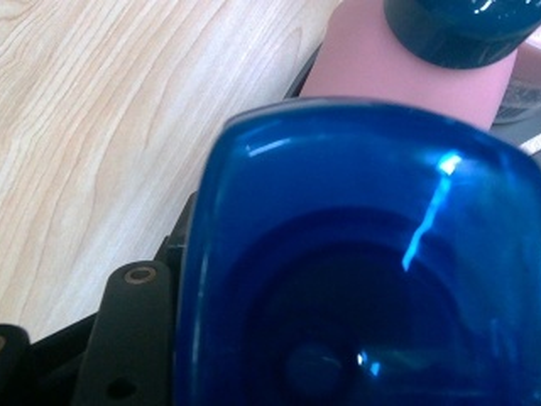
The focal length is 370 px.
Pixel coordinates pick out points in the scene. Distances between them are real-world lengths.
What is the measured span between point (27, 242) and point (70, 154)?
2.24 inches

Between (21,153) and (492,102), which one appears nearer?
(492,102)

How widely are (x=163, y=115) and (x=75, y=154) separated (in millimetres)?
58

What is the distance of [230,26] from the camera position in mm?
222

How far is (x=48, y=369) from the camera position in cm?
6.3

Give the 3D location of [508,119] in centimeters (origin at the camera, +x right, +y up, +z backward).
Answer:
(12.6, 4.5, -19.8)

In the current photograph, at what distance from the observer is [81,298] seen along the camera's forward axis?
0.668 feet

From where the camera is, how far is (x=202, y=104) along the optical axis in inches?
8.52

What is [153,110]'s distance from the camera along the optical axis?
217 mm

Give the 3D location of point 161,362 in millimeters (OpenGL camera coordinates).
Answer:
(-16, -24, -54)

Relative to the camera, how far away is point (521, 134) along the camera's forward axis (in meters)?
0.205

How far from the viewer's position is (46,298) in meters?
0.204

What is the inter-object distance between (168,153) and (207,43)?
7.2 centimetres

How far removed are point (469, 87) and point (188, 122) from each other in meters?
0.159

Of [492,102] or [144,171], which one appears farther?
[144,171]

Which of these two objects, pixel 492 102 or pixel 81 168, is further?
pixel 81 168

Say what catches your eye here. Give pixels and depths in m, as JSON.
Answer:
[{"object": "matte pink bottle", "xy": [398, 71], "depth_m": 0.086}, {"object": "dark teal lid", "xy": [465, 26], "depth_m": 0.083}]

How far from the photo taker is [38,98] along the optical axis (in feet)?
0.726
